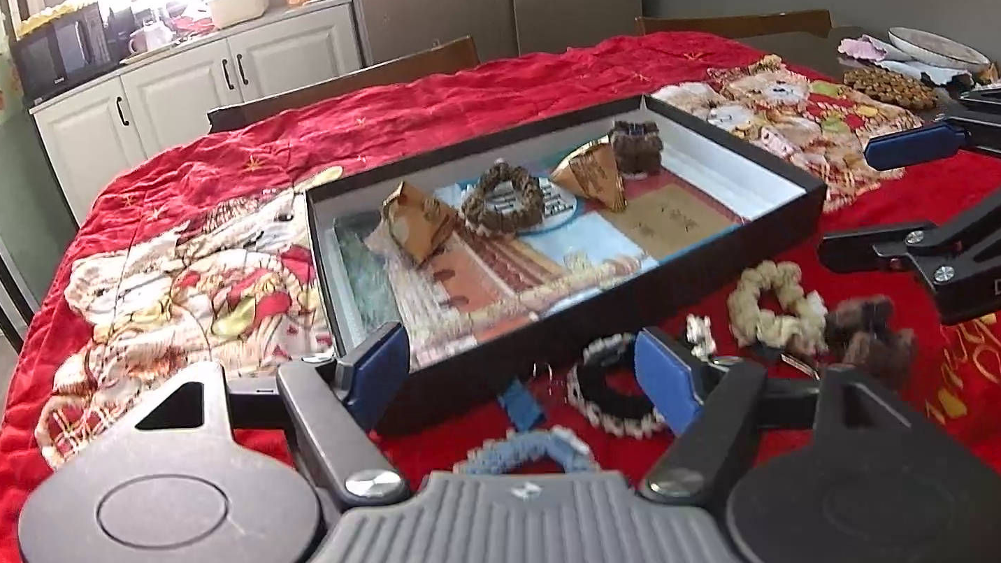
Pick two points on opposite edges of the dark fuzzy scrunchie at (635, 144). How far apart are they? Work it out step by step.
Real size ≈ 4.6 cm
Opposite edges: (635, 122), (635, 177)
Apparent size = 177 - 122 = 55 px
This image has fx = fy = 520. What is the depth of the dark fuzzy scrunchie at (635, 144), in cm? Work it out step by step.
Depth = focal length * real size / apparent size = 520 * 4.6 / 55 = 43.5 cm
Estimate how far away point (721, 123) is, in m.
0.51
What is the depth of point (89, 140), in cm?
143.2
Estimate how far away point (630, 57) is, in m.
0.71
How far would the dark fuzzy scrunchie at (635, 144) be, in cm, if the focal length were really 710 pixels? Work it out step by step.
Depth = focal length * real size / apparent size = 710 * 4.6 / 55 = 59.4 cm
